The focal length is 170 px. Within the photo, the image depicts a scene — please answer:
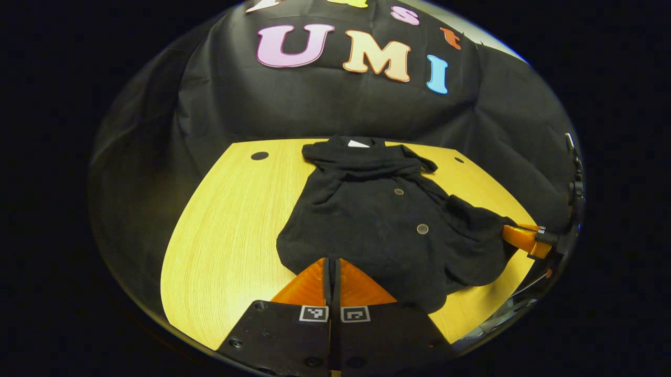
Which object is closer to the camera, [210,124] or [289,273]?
[289,273]

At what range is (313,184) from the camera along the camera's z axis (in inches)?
11.64

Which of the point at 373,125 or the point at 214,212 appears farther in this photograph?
the point at 373,125

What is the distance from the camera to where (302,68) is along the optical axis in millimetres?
470

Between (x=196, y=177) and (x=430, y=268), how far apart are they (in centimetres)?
93.1

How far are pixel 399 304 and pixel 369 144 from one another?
1.623 feet

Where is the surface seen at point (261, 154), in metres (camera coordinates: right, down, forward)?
(-0.205, -0.112, 0.414)

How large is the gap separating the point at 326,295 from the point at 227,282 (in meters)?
0.151

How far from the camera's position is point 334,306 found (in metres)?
0.073

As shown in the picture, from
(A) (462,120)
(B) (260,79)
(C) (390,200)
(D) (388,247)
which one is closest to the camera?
(D) (388,247)

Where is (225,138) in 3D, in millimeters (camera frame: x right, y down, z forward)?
(-503, -269, 597)

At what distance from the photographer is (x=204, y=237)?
0.612 ft

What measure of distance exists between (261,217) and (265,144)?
33.8 centimetres

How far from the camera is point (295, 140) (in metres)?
0.518

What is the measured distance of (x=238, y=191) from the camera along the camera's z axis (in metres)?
0.282

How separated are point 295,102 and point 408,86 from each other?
0.543 meters

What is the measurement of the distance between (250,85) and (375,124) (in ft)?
1.923

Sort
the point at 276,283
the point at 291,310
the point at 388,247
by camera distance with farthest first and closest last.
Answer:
1. the point at 388,247
2. the point at 276,283
3. the point at 291,310

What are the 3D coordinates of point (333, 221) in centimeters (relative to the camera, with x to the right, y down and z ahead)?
(-0.3, 5.0, 23.6)

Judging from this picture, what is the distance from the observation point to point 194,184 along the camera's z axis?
1.916 feet

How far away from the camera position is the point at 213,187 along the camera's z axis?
283mm

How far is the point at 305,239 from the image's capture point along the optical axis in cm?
20.6

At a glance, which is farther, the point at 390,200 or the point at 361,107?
the point at 361,107
